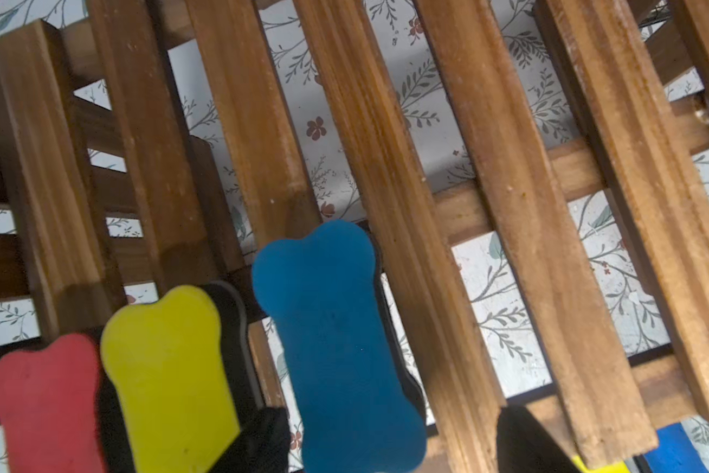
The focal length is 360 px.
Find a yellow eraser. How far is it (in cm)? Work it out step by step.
Pixel: (171, 389)
Opposite edges: (124, 420), (231, 394)
Size in the image = sqrt((231 - 124)^2 + (420 - 394)^2) = 110 px
True size: about 3.4 cm
Distance from the camera = focal length * true size / size in the image = 360 * 3.4 / 110 = 11.1 cm
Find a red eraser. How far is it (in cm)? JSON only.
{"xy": [47, 428], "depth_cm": 11.1}
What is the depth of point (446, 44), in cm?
12.1
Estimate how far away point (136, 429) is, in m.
0.11
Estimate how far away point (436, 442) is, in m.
0.12
